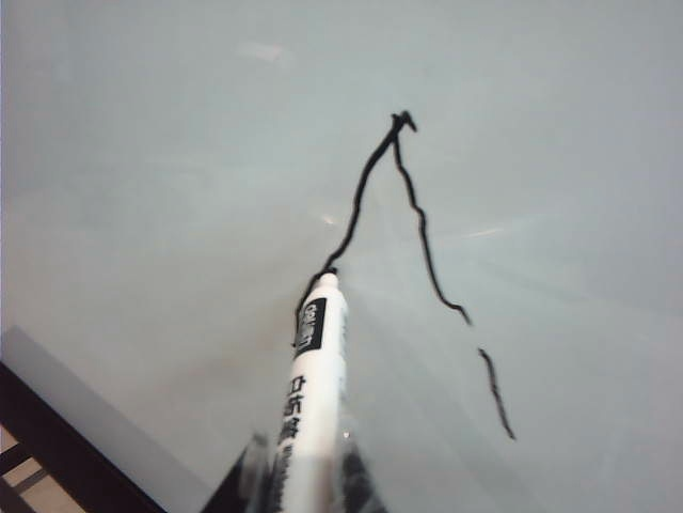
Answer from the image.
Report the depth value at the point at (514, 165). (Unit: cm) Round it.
About 14 cm.
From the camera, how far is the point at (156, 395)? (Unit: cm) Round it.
About 31 cm.
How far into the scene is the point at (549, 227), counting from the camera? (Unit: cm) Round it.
About 14 cm.
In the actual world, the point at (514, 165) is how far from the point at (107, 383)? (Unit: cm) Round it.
About 32 cm.
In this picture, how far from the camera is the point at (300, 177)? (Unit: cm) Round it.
About 18 cm.
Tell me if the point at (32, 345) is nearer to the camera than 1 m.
Yep.
